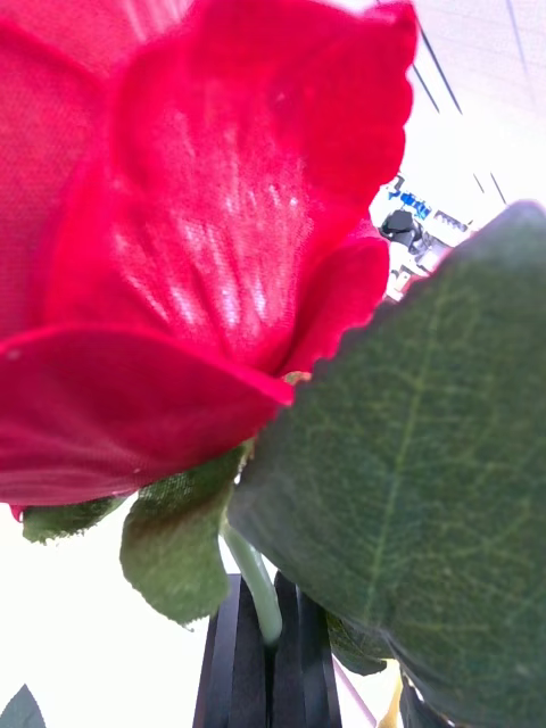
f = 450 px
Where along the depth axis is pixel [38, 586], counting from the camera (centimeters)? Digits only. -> 41.3
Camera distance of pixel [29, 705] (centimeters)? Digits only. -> 33.7
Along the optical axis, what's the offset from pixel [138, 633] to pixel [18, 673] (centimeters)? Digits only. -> -8.5
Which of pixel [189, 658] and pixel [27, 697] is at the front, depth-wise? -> pixel [27, 697]
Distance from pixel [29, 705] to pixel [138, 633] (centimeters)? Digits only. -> 11.1
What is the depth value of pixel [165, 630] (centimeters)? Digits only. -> 45.3
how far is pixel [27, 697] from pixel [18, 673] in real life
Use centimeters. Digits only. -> 1.9
